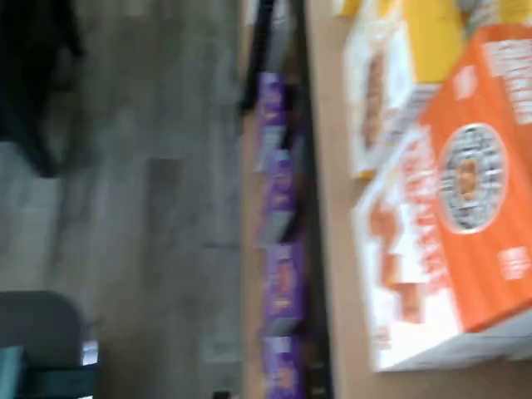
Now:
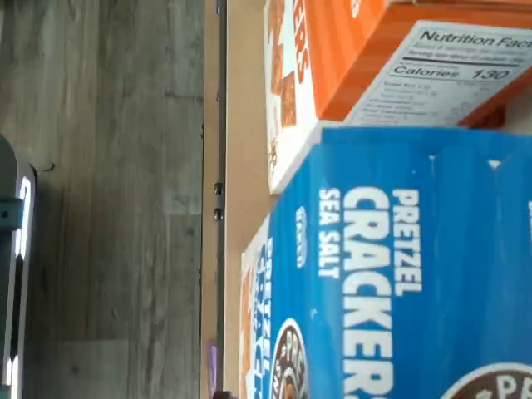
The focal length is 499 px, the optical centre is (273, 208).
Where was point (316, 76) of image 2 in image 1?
[458, 298]
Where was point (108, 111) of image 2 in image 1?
[151, 264]
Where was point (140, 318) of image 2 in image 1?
out of view
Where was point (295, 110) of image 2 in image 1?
[422, 312]
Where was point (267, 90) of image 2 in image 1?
[367, 279]
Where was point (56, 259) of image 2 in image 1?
out of view
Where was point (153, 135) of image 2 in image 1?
[193, 285]
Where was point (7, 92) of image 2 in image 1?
[59, 249]
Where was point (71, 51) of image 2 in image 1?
[119, 210]
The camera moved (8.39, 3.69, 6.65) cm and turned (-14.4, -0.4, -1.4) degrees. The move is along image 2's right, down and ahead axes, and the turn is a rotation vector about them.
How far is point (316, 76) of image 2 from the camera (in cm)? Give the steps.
In image 1: (458, 298)
Lens distortion: small
Corrected for the turn = (458, 298) rotated by (14.4, 0.4, 1.4) degrees = (459, 176)
Shift in x = 459 - 316 = 143 px
Pixels from centre = 459 - 273 = 186 px
Depth = (focal length * move right - pixels from centre * move ahead) / shift = (499 * 8.39 - 186 * 6.65) / 143 = (4186.61 - 1236.9) / 143 = 2949.71 / 143 = 20.6 cm
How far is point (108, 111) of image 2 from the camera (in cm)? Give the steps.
In image 1: (151, 264)
Lens distortion: small
Corrected for the turn = (151, 264) rotated by (14.4, 0.4, 1.4) degrees = (154, 135)
Shift in x = 154 - 108 = 46 px
Pixels from centre = 154 - 273 = -119 px
Depth = (focal length * move right - pixels from centre * move ahead) / shift = (499 * 8.39 - (-119) * 6.65) / 46 = (4186.61 - (-791.35)) / 46 = 4977.96 / 46 = 108.2 cm
